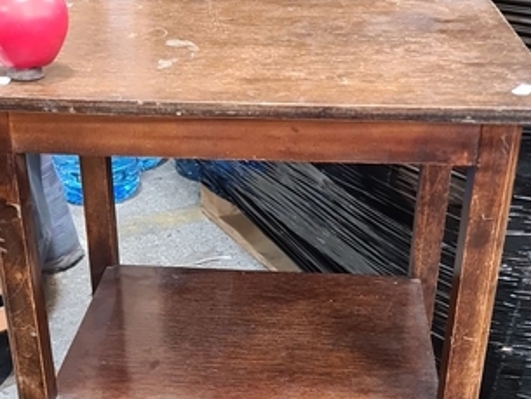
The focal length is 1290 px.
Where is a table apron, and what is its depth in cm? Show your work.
Pixel: (246, 140)
Opposite edges: (13, 133), (476, 143)
Size in pixels = √((476 - 13)² + (143 - 133)²) = 463 px
Actual size ≈ 40.8 cm
Distance from the camera = focal length × actual size / size in pixels = 1290 × 40.8 / 463 = 113.7 cm
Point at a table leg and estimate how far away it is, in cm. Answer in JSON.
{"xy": [462, 392], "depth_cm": 122.8}
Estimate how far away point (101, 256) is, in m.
1.58
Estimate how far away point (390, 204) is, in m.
1.78
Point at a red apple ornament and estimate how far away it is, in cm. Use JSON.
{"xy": [21, 23], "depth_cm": 109.4}
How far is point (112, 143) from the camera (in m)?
1.15
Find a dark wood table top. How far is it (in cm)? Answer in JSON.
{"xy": [279, 61], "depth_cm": 119.7}
